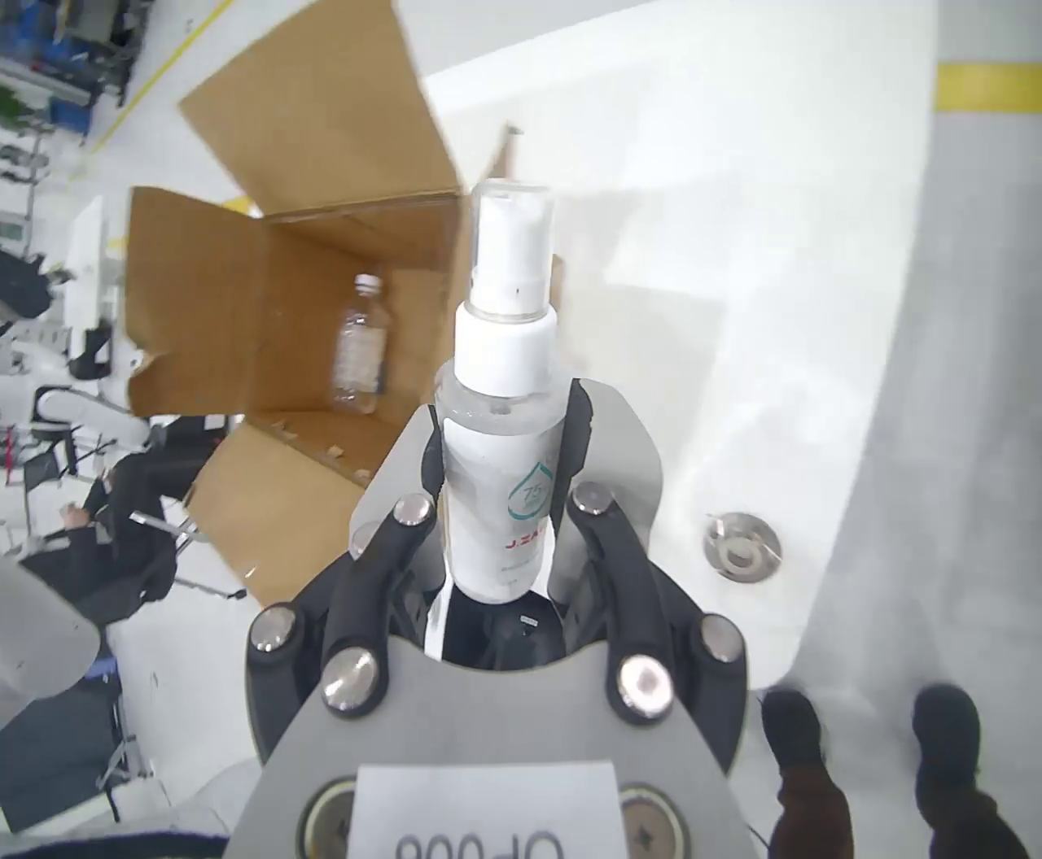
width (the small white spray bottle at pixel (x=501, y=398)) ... 4 centimetres.
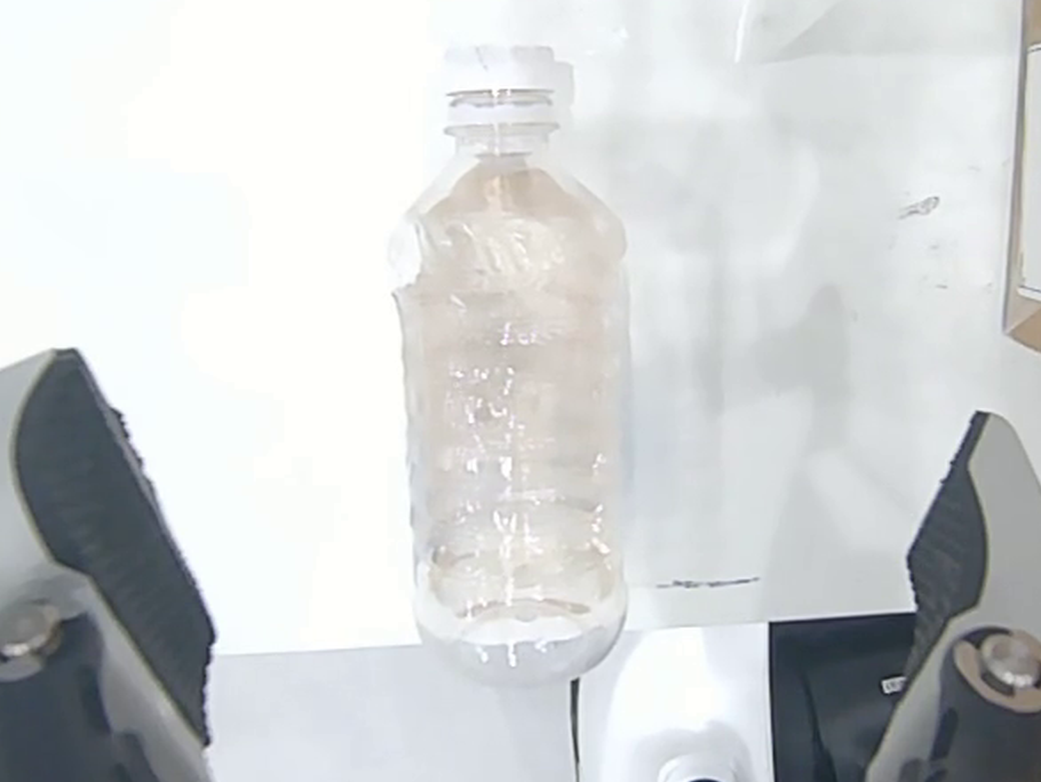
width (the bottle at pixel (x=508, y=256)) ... 7 centimetres.
